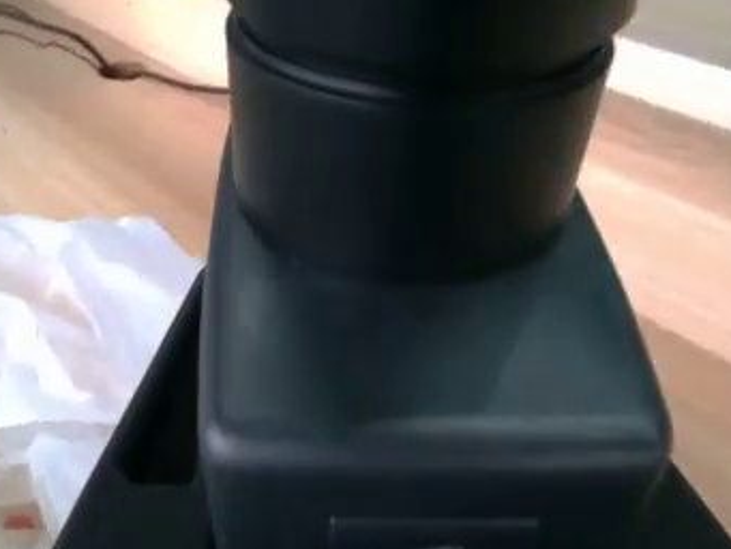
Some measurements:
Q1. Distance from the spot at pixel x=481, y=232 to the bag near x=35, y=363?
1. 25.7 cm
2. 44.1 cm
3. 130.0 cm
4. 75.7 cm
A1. 1

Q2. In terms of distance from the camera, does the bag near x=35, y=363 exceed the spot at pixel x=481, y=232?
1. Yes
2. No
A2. 1

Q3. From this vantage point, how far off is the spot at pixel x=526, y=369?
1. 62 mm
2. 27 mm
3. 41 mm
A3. 1

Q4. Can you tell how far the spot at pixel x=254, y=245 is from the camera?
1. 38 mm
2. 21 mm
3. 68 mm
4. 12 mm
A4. 3

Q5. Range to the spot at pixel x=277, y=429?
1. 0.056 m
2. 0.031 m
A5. 1

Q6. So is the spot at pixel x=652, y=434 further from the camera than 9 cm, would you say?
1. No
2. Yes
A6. 1

